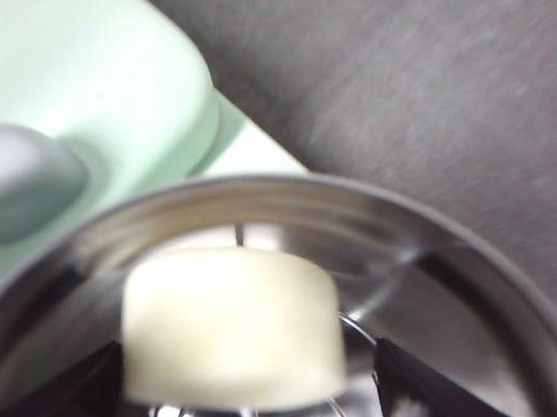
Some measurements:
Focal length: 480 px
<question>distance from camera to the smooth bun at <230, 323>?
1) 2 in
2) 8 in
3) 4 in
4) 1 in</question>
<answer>3)</answer>
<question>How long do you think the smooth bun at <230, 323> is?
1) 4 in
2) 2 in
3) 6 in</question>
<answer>2)</answer>
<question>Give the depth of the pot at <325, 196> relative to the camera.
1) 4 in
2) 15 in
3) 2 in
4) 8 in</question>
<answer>1)</answer>
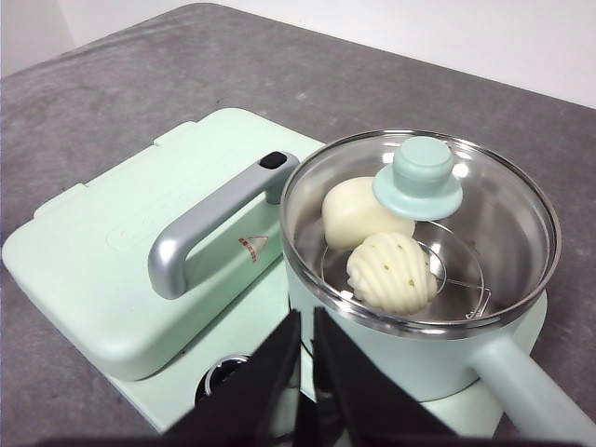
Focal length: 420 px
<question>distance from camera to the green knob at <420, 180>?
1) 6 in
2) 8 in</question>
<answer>2)</answer>
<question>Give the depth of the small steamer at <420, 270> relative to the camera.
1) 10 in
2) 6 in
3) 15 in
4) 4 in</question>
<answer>1)</answer>
